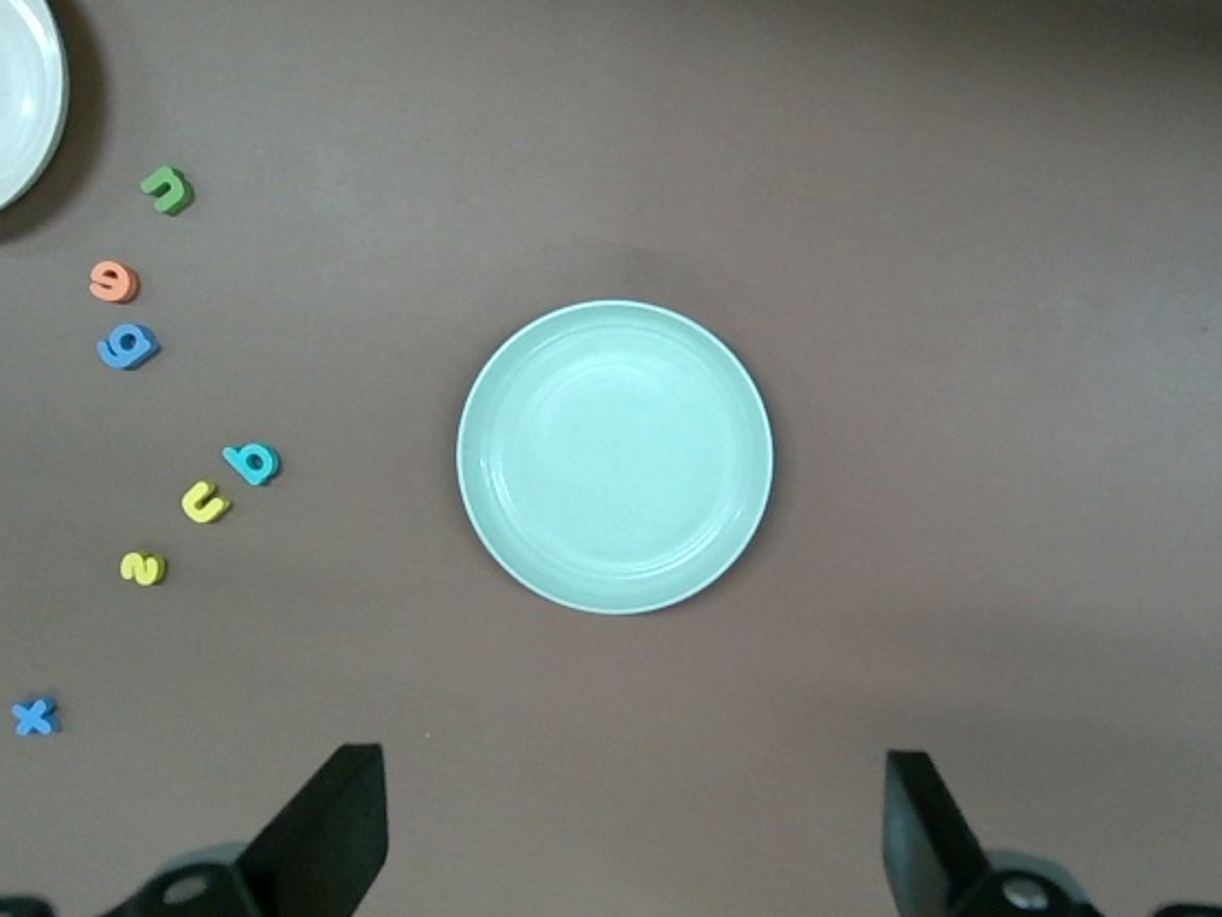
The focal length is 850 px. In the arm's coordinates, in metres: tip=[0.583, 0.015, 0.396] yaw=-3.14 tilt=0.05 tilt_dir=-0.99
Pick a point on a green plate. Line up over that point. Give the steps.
Green plate: at (613, 424)
Going straight down, the gripper lands at: (694, 509)
Gap right in the picture: about -0.052 m
Gap up in the picture: about 0.055 m
Picture right, in the arm's axes = (cos(yaw), sin(yaw)) = (cos(-3.14), sin(-3.14)) = (-1.000, -0.002)
Picture up, in the arm's axes = (-sin(yaw), cos(yaw)) = (0.002, -1.000)
Move = gap right * picture right + gap up * picture up = -0.052 * (-1.000, -0.002) + 0.055 * (0.002, -1.000) = (0.052, -0.055) m
Target = tip + move = (0.583, 0.015) + (0.052, -0.055) = (0.635, -0.040) m
Length of the move = sqrt(0.052^2 + (-0.055)^2) = 0.076 m
Lined up to begin with (within 0.02 m)? 0.076 >= 0.02, so no
